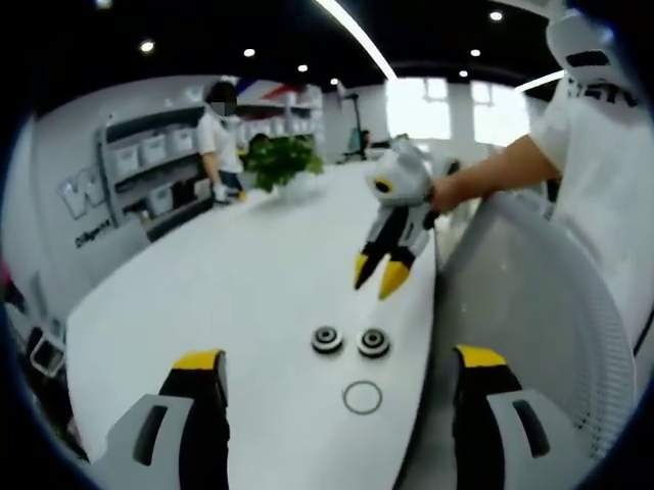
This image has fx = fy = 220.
Q: Could you figure out which of the point at 309,101 and the point at 345,380 is farther away?
A: the point at 309,101
Q: Tell me the distance between the point at 263,352 and the point at 496,236. Roughly is fine.
A: around 0.37 metres
Q: From the camera, how far is the point at 432,142? Roughly is fine.
A: around 4.07 metres
Q: Please give distance of the point at 432,142 from the point at 236,212. Roughly is fine.
A: around 4.68 metres
Q: Is the distance from the camera to the point at 263,352 greater than the distance to the point at 333,101?
A: no
